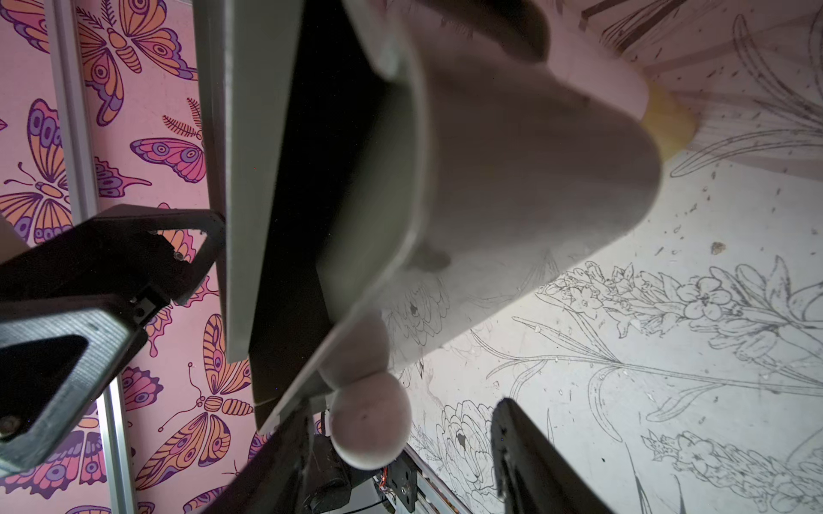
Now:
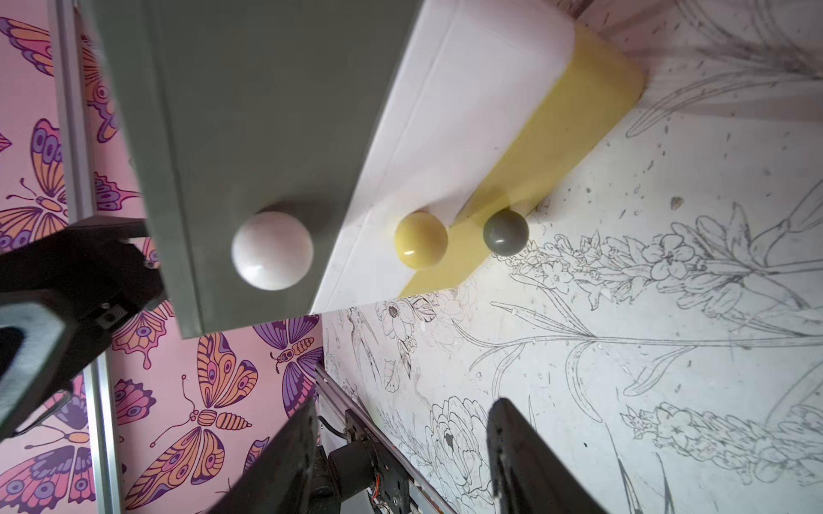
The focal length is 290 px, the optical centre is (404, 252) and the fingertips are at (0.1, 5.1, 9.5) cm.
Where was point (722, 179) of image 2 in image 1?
[767, 232]
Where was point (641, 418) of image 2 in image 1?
[662, 443]
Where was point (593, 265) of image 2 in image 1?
[624, 296]
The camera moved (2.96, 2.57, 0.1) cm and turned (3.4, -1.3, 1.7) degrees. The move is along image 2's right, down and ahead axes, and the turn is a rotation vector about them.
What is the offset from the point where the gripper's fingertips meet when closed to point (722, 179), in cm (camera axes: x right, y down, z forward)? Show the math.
Match in image 1: (767, 232)
Lens distortion: small
Without the rotation = (767, 232) rotated by (-3.4, 1.3, -1.7) degrees = (783, 238)
Disparity in x = 783 - 722 = 61 px
Pixels from centre = 783 - 404 = 379 px
Depth = (focal length * move right - pixels from centre * move ahead) / disparity = (290 * 2.96 - 379 * 0.1) / 61 = (858.4 - 37.9) / 61 = 820.5 / 61 = 13.5 cm
Right of the camera: about 14.9 cm
Down from the camera: about -3.2 cm
From the fingertips = (right, down, depth) - fingertips = (14.9, -3.2, 13.5) - (0.1, 5.1, 9.5) = (14.8, -8.3, 4.0) cm
Would the fingertips close on that exact spot? no
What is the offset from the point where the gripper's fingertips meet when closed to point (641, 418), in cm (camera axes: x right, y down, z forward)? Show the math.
Match in image 1: (662, 443)
Lens distortion: small
Without the rotation = (662, 443) rotated by (-3.4, 1.3, -1.7) degrees = (692, 465)
Disparity in x = 692 - 641 = 51 px
Pixels from centre = 692 - 404 = 288 px
Depth = (focal length * move right - pixels from centre * move ahead) / disparity = (290 * 2.96 - 288 * 0.1) / 51 = (858.4 - 28.8) / 51 = 829.6 / 51 = 16.3 cm
Right of the camera: about 13.4 cm
Down from the camera: about 8.8 cm
From the fingertips = (right, down, depth) - fingertips = (13.4, 8.8, 16.3) - (0.1, 5.1, 9.5) = (13.3, 3.7, 6.8) cm
Would the fingertips close on that exact spot? no
